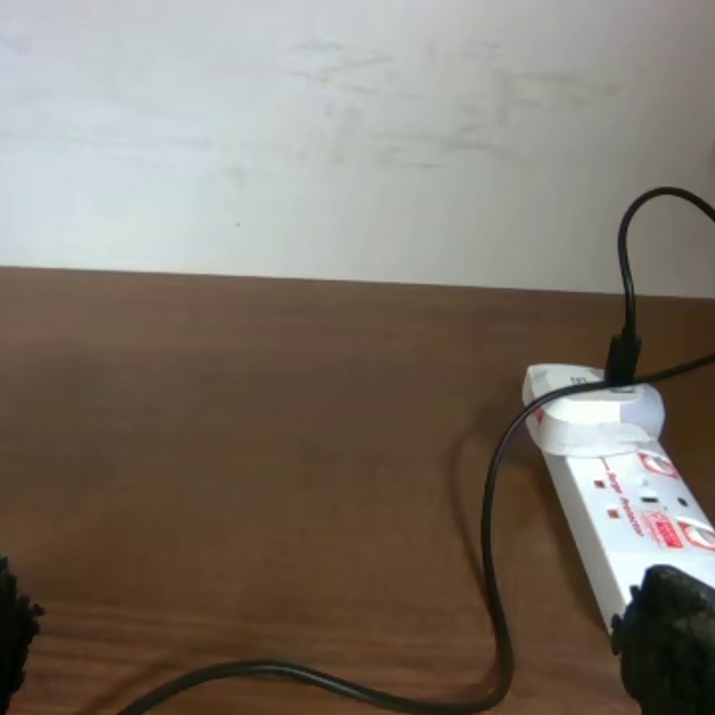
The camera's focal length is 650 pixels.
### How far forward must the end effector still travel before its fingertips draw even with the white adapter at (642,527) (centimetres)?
17.8

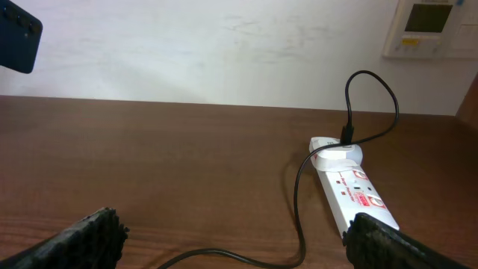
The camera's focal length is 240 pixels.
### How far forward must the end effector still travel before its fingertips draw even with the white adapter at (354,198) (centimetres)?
17.8

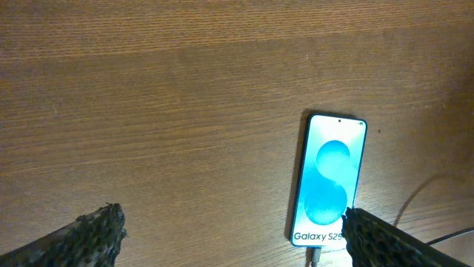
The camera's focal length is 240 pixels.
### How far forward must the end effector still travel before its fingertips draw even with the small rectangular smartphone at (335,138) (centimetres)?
17.8

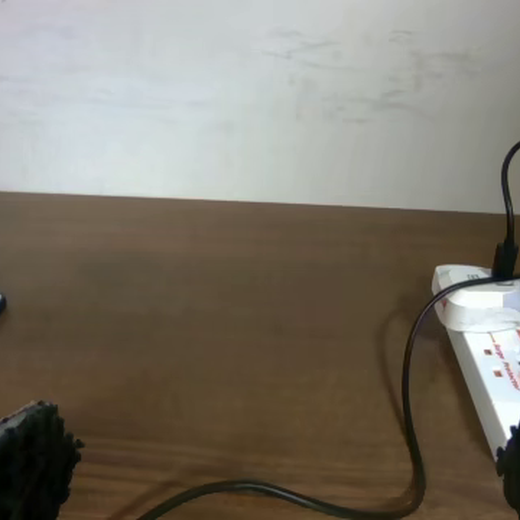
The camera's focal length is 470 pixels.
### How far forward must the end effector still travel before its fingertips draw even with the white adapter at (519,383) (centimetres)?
17.8

